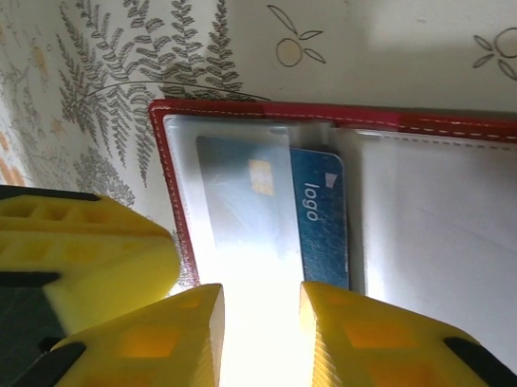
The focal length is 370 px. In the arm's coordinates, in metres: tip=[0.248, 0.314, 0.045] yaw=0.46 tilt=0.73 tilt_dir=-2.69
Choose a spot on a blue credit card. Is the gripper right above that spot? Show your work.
Blue credit card: pixel (317, 169)
Where the gripper would land: (315, 253)
Offset right in the image: about -0.001 m
Offset up in the image: about 0.028 m
Image right, in the arm's axes = (cos(yaw), sin(yaw)) = (cos(0.46), sin(0.46)) = (0.896, 0.444)
Image up, in the arm's axes = (-sin(yaw), cos(yaw)) = (-0.444, 0.896)
Move = offset right * image right + offset up * image up = -0.001 * (0.896, 0.444) + 0.028 * (-0.444, 0.896) = (-0.013, 0.025) m
Goal = tip + move = (0.248, 0.314) + (-0.013, 0.025) = (0.235, 0.339) m
Length of the move = sqrt((-0.013)^2 + 0.025^2) = 0.028 m
Lined up (within 0.02 m)? 0.028 >= 0.02, so no
